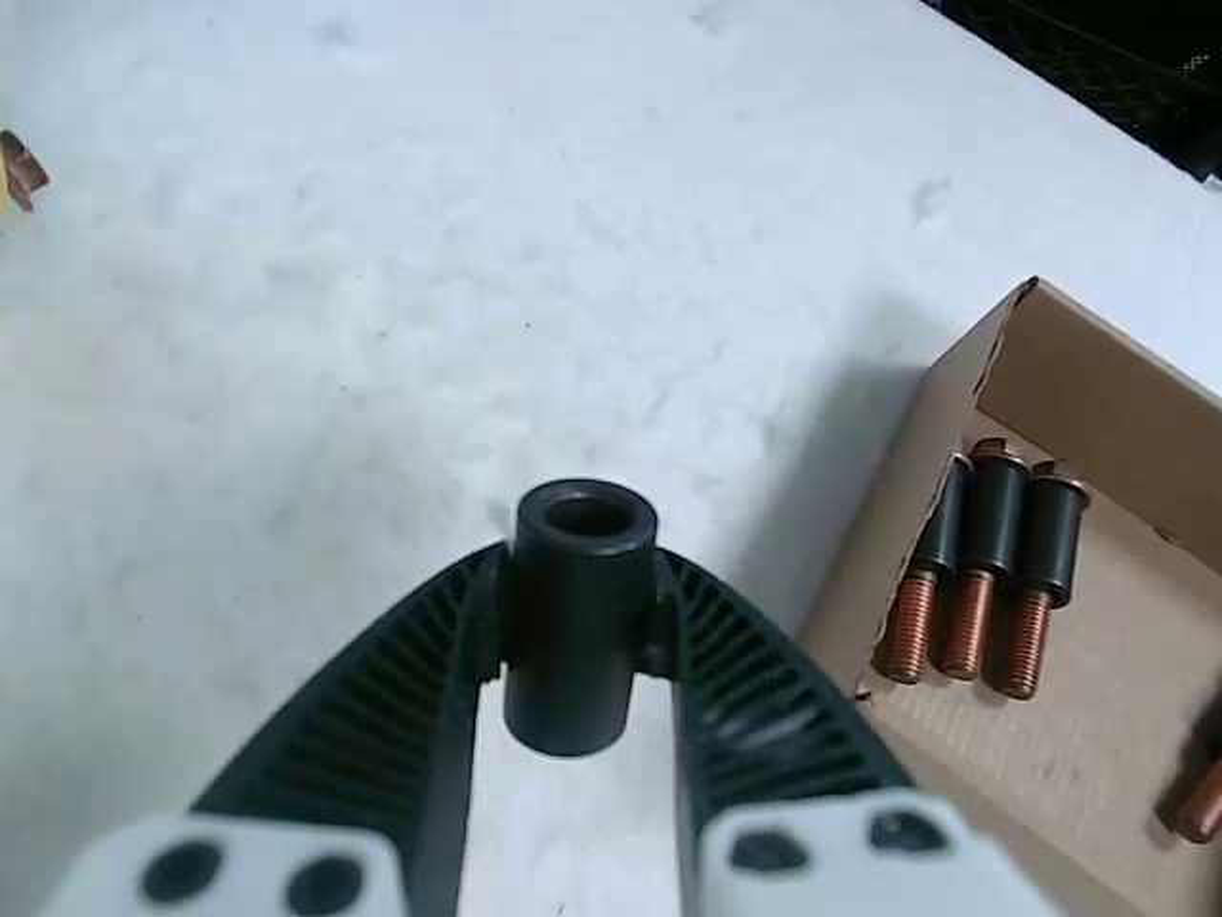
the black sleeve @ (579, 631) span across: 2.3 cm
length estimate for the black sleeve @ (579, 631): 4.2 cm
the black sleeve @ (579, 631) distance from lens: 12.3 cm
